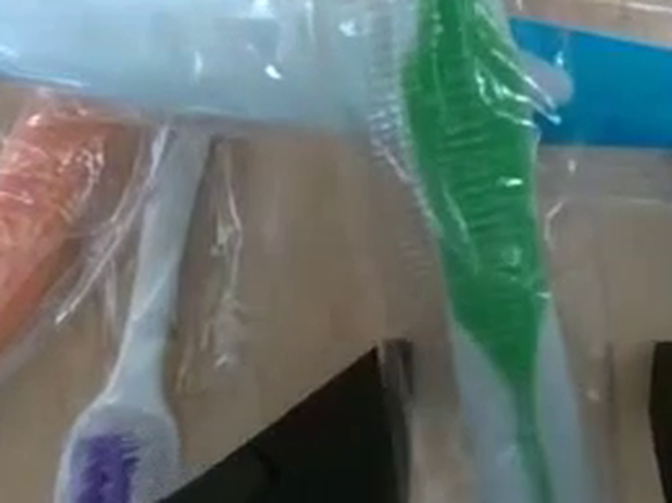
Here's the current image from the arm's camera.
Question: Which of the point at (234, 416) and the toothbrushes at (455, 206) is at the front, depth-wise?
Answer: The toothbrushes at (455, 206)

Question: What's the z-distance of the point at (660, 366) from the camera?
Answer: 9.9 centimeters

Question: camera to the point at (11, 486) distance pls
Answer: 11.7 centimeters

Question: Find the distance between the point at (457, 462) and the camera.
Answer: 10.3 centimeters

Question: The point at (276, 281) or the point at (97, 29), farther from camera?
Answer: The point at (276, 281)

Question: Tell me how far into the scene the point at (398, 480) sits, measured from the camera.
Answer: 9.7 centimeters

